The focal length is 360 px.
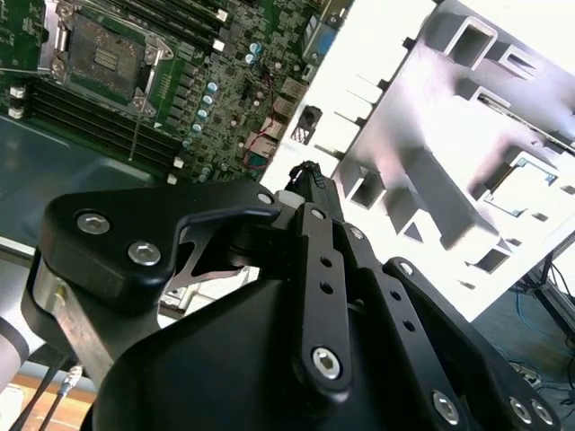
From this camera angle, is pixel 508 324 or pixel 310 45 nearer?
pixel 310 45

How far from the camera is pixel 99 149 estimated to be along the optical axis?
13.69 inches

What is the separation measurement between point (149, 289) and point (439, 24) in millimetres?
320

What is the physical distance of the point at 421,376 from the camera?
0.071 meters

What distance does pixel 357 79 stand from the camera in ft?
1.074

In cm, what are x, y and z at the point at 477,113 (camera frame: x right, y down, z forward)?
(18.1, -9.4, 33.5)

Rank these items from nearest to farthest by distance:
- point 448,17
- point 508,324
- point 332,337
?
1. point 332,337
2. point 448,17
3. point 508,324

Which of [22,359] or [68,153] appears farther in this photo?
[22,359]

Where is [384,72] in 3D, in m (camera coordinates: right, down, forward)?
(0.090, -0.128, 0.323)

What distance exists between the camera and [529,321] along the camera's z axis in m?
1.663

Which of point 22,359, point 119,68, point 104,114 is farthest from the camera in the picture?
point 22,359

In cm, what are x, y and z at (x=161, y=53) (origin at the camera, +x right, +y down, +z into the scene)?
(-10.6, -13.5, 30.0)

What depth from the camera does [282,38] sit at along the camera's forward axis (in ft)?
0.962

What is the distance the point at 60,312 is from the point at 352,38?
0.491 ft

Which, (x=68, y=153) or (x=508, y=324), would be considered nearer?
(x=68, y=153)

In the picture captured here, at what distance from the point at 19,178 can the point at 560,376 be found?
250.2 cm

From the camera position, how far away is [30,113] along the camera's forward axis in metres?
0.325

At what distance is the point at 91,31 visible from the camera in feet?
0.956

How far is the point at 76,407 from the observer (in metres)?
0.863

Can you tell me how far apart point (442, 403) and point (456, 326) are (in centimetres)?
3.8

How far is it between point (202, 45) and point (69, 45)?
0.112m

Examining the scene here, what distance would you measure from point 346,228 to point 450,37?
8.94 inches

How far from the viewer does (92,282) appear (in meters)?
0.072
